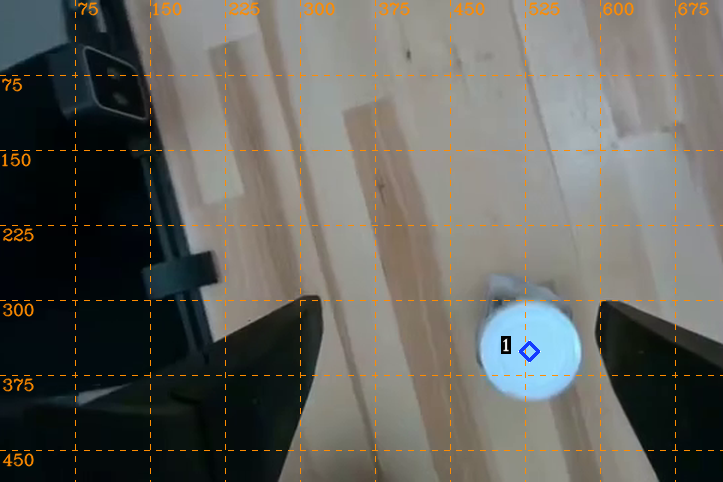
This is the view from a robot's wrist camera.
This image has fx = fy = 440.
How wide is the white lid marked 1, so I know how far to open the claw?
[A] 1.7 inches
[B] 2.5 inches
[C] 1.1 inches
A
